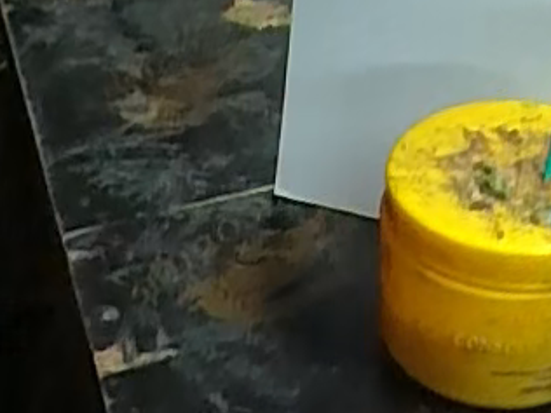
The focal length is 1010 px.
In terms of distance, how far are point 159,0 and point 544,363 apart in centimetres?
41.9

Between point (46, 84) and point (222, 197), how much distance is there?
0.204m

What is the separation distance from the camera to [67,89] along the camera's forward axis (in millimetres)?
632

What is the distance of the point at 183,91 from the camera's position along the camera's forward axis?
1.941 ft

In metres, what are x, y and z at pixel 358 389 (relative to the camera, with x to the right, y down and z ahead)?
(0.034, 0.074, 0.407)

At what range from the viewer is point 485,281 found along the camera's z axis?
341 mm

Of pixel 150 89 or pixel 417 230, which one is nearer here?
pixel 417 230

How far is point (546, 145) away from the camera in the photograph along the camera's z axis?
1.205 ft

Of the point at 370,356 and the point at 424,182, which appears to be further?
the point at 370,356

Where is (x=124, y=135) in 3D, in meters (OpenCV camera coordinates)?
(-0.083, -0.039, 0.561)

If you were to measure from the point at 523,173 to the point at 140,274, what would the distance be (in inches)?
7.76

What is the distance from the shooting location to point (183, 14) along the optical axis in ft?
2.222

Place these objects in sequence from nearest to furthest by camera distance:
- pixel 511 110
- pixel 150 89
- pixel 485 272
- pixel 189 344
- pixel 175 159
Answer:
1. pixel 485 272
2. pixel 511 110
3. pixel 189 344
4. pixel 175 159
5. pixel 150 89

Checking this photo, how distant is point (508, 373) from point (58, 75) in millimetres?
390

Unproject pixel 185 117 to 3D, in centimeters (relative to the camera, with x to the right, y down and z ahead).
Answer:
(-5.1, -5.0, 57.5)

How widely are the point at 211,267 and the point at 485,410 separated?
152 millimetres

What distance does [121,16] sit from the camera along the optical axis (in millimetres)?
661

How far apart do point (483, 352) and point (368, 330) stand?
0.070 m

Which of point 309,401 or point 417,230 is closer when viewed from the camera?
point 417,230

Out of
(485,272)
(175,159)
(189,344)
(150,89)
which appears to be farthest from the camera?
(150,89)

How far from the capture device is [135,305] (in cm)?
45.9

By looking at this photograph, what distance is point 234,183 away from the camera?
0.517m

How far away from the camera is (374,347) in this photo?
0.416 metres
